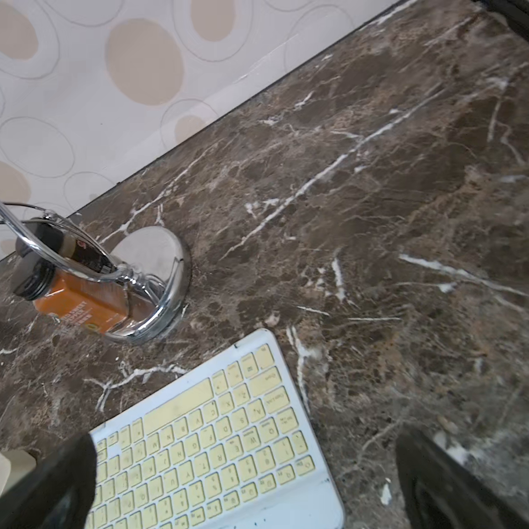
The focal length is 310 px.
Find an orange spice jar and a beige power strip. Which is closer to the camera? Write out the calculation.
Orange spice jar: pixel (87, 304), depth ≈ 30.3 cm
Beige power strip: pixel (7, 467), depth ≈ 33.7 cm
Comparison: 30.3 < 33.7
Closer: orange spice jar
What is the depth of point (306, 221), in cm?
31.8
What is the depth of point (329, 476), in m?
0.218
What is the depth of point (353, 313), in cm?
25.9
